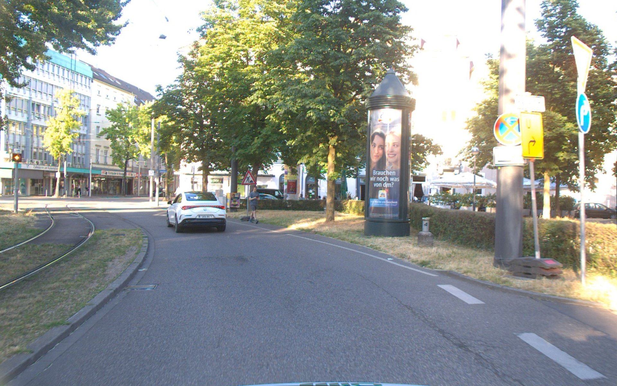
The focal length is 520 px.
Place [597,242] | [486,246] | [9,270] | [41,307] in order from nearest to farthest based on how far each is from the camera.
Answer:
[41,307]
[597,242]
[9,270]
[486,246]

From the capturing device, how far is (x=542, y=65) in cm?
2041

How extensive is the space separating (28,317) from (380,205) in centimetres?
1216

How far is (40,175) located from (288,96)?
59.9 m

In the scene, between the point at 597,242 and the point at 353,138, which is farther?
the point at 353,138

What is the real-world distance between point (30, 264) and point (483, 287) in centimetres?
869

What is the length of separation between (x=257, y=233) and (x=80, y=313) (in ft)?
41.2

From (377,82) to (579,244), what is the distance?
10.6m

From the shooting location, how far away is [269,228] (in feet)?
70.5

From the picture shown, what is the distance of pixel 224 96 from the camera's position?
32.1 meters

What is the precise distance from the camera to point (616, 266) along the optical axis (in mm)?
8786

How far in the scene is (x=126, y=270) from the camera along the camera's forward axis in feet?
32.0

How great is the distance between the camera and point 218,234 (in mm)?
18773

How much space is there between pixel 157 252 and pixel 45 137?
2457 inches

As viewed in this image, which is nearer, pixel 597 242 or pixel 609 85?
pixel 597 242

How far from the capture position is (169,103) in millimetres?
35909

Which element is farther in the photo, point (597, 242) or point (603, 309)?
point (597, 242)

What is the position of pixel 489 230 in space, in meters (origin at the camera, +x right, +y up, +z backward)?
(4.29, -0.95, -12.67)

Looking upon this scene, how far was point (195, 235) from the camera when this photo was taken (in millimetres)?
18348

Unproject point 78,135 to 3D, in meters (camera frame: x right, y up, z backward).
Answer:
(-32.05, 7.10, -70.75)

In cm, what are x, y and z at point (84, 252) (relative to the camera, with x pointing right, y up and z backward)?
(-558, -146, -1265)

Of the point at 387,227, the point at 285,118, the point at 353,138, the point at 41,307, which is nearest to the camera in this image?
the point at 41,307

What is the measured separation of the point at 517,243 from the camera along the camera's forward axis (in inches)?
455
